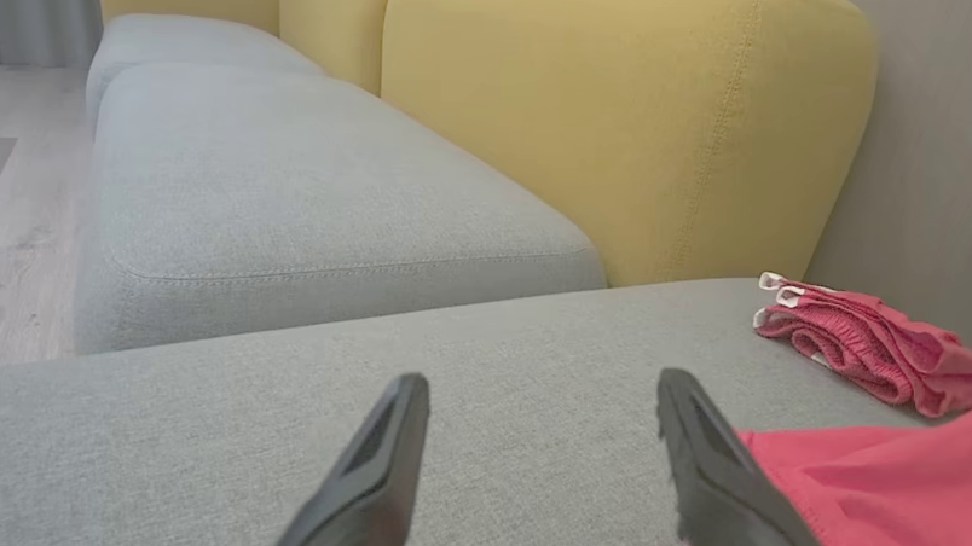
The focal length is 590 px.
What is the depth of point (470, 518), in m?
0.25
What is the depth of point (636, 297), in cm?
54.4
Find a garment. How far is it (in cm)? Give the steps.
Location: (907, 359)
Edge pixels: (863, 388), (898, 310)
Apparent size = sqrt((898 - 863)^2 + (388 - 310)^2) = 85 px
Real size ≈ 6.1 cm
Distance from the camera = focal length * real size / apparent size = 590 * 6.1 / 85 = 42.3 cm
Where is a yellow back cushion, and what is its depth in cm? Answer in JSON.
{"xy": [649, 85], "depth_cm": 73.0}
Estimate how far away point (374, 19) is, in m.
1.51
